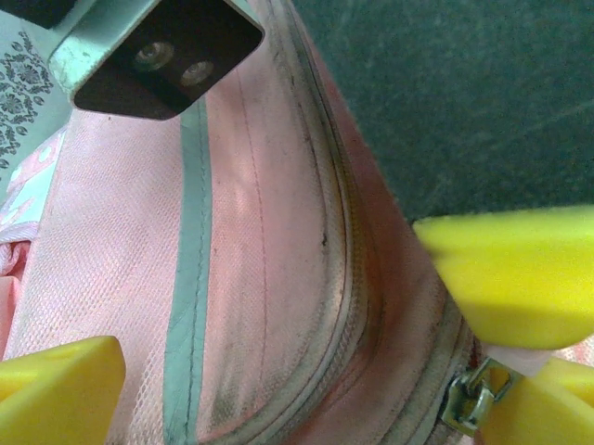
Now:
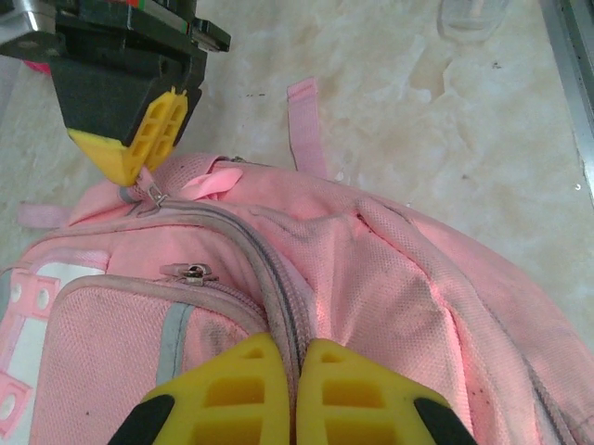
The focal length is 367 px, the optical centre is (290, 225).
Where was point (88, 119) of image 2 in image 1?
moved
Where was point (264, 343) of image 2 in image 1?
moved
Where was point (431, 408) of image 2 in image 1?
on the gripper
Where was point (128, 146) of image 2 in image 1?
moved
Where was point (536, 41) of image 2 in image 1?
out of view
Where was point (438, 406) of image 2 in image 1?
on the gripper
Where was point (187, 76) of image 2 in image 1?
moved
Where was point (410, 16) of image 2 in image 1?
out of view
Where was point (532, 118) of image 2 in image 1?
out of view
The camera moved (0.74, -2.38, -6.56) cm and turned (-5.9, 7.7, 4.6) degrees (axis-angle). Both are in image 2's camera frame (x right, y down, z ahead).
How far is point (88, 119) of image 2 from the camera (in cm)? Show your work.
Same point in image 1: it moved, so can't triangulate
Depth ≈ 18.1 cm
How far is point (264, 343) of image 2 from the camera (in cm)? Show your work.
Same point in image 1: it moved, so can't triangulate
Depth ≈ 8.7 cm
